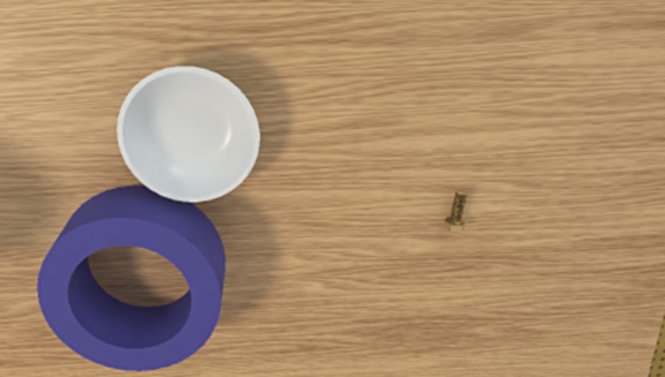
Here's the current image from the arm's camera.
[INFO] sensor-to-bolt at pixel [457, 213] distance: 42.0 cm
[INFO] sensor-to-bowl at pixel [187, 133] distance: 38.7 cm
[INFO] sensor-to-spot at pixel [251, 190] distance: 41.1 cm
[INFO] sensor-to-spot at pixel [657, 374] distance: 154.8 cm
